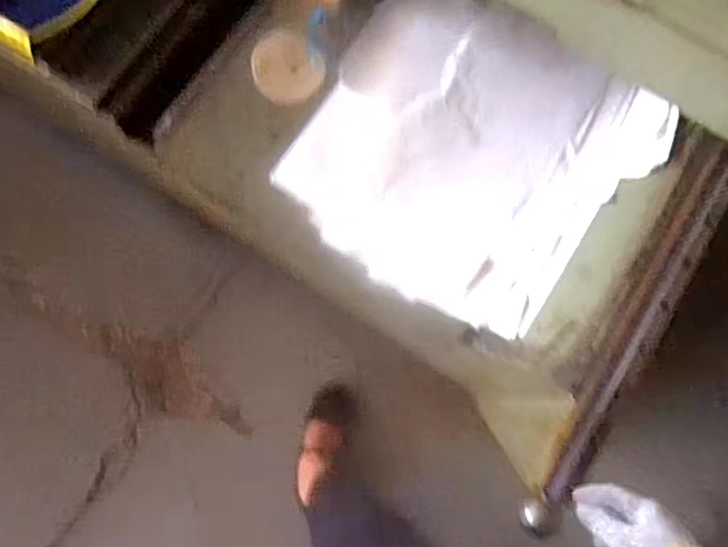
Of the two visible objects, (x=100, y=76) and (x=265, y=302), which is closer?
(x=100, y=76)

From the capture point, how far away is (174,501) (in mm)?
1189

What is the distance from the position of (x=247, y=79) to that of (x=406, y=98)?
24.9cm

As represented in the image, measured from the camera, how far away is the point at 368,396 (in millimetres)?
1198

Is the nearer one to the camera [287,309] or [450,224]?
[450,224]

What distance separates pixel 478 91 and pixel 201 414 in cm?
86.5

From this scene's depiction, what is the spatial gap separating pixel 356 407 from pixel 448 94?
66.9 centimetres

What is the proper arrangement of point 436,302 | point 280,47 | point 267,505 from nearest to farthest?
1. point 436,302
2. point 280,47
3. point 267,505

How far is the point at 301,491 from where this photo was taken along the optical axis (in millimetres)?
1104

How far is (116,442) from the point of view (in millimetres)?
1179

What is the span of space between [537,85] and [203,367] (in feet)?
2.848

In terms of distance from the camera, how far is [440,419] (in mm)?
1197

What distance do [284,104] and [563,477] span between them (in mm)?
641

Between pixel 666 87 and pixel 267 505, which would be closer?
pixel 666 87

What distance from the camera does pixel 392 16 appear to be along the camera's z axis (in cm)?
85.0

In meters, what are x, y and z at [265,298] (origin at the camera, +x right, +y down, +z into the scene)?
(-0.220, 0.057, 1.259)

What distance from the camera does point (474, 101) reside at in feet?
2.791

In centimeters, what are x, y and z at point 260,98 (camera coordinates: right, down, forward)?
(-15.9, -26.8, 87.2)

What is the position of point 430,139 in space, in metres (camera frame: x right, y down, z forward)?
(0.098, -0.197, 0.846)

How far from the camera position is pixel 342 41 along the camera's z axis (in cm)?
86.7

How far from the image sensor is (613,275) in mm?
751

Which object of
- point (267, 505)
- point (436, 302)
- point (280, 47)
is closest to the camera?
point (436, 302)

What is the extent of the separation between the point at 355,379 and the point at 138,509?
1.742ft
